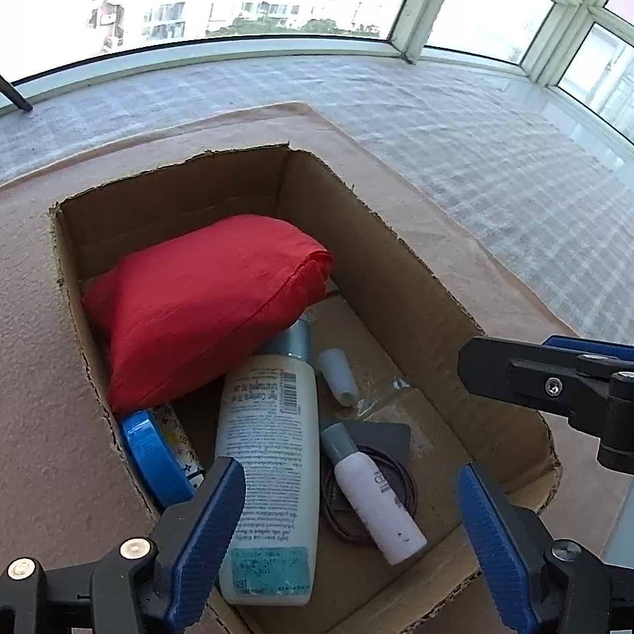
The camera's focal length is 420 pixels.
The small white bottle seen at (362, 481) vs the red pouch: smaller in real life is the small white bottle.
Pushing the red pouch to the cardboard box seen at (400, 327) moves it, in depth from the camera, farther
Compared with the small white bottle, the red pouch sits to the left in the photo.
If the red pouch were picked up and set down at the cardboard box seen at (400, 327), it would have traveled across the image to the right.
